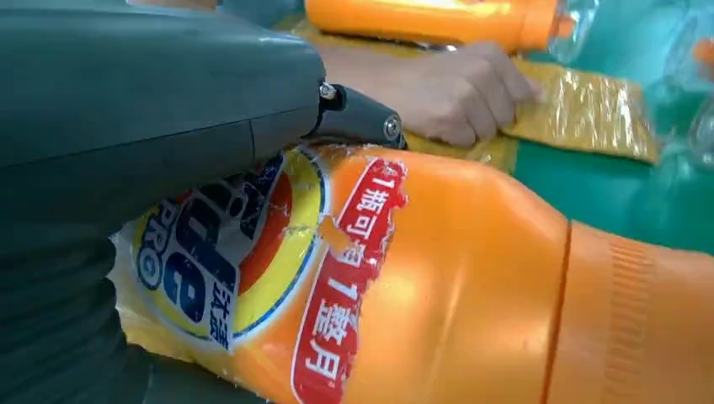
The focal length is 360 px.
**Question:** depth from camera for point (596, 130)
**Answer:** 12.2 inches

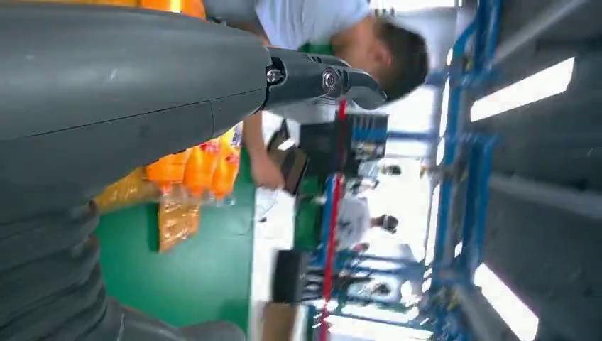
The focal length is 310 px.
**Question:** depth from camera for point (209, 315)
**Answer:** 28.0 inches

